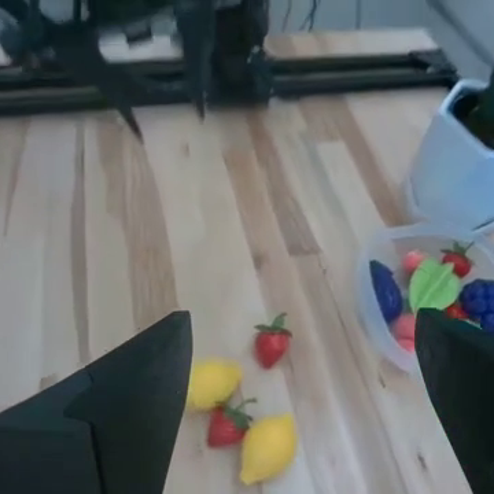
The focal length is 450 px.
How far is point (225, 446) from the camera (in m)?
0.390
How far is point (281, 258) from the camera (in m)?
0.512
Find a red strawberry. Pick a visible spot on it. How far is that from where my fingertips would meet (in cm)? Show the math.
Where the fingertips would meet: pixel (305, 326), depth: about 10.9 cm
Red strawberry: pixel (275, 336), depth: about 42.3 cm
Ahead = object depth - fingertip depth = 42.3 - 10.9 = 31.4 cm
Right of the fingertips: about 0.2 cm
Down from the fingertips: about 6.3 cm
Total distance = sqrt(ahead^2 + right^2 + down^2) = sqrt(31.4^2 + 0.2^2 + 6.3^2) = 32.0 cm
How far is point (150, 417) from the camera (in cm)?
7.7
